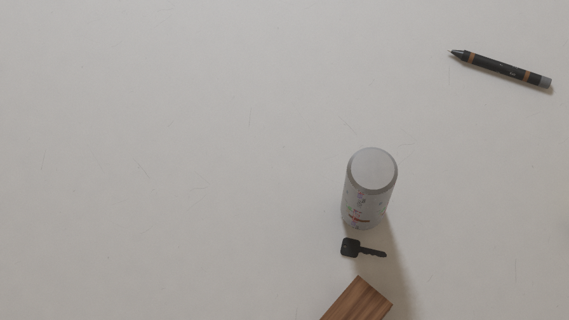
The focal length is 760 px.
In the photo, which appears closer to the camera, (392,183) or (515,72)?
(392,183)

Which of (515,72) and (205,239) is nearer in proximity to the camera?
(205,239)

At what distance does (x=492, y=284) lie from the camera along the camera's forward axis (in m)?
0.87

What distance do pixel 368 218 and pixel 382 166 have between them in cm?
8.9

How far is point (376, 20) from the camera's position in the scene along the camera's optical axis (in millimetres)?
1007

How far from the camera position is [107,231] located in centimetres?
90.4

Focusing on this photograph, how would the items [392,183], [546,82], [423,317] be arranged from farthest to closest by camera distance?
[546,82]
[423,317]
[392,183]

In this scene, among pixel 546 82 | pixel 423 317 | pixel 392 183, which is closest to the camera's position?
pixel 392 183

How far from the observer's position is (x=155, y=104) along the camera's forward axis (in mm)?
966

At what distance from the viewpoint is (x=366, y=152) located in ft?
2.60

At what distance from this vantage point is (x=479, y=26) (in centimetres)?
100.1

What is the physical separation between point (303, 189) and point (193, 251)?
0.496ft

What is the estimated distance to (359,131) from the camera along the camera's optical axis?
0.95m

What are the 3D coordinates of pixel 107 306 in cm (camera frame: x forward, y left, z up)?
(87.0, 20.2, -16.8)

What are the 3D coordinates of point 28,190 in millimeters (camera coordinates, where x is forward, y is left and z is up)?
(925, 312, -37)

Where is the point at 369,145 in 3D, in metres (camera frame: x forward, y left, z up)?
(0.940, -0.106, 0.018)

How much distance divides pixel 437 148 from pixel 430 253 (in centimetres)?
13.5

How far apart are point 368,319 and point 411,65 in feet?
1.12

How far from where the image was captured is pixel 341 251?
0.89 m

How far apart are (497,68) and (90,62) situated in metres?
0.52

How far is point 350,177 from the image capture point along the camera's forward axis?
78.4cm

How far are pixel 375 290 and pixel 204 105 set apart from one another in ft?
1.05

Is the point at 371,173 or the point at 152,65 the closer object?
the point at 371,173
